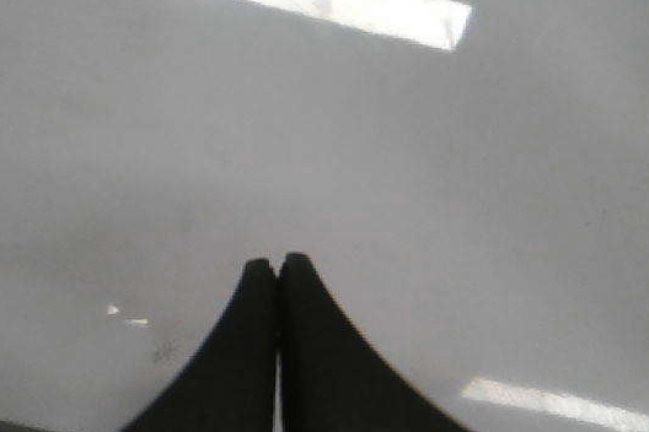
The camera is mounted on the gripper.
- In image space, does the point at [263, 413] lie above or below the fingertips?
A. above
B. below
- B. below
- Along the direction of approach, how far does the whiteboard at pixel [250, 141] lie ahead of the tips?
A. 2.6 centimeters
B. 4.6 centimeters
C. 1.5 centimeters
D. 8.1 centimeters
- D. 8.1 centimeters
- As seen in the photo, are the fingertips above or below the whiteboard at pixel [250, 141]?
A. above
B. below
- B. below
